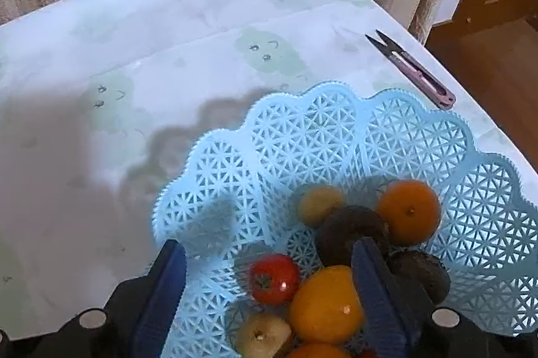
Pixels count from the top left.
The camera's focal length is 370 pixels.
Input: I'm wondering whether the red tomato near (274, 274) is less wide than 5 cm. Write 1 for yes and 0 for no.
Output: 1
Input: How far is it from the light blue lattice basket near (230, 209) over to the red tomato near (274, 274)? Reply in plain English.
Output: approx 4.4 cm
